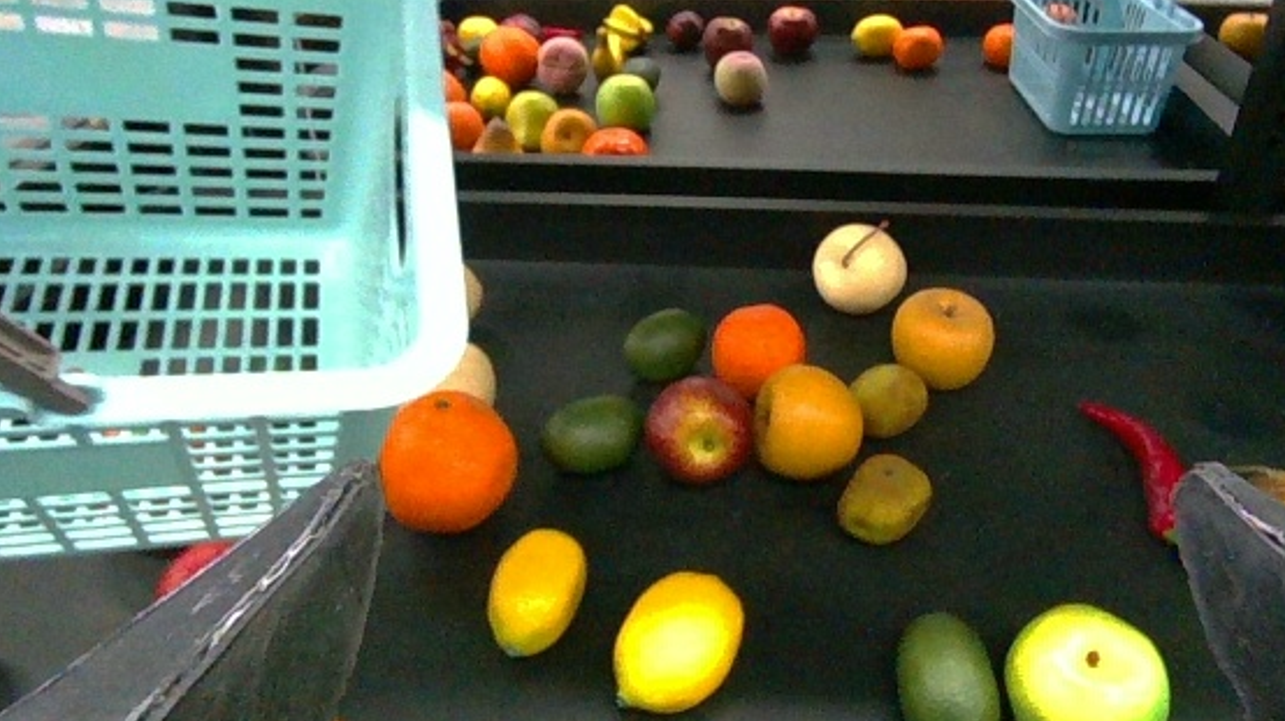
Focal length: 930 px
**What's the camera's distance to the lemon? Give it in mm. No need to be exact. Write numbers in words.**
five hundred twenty-six millimetres

**I'm curious how wide the orange-yellow oval fruit at 536,590 is. Give it in mm. No need to be exact. Write numbers in words.**
fifty-eight millimetres

**how far away is the red chili from the camera in this shot
Give it in mm. No need to be exact. Write numbers in words.**
seven hundred thirteen millimetres

**I need the actual distance from the dark green fruit at 947,685 to the small blue basket at 1102,47, not the on-screen one. Give it in mm. No need to be exact. Write numbers in words.**
one thousand thirty-two millimetres

**Is the lemon small enough across to fit a 30 millimetres opening? Reply YES or NO.**
NO

**Given the small blue basket and the green apple, return the one closer to the camera.**
the green apple

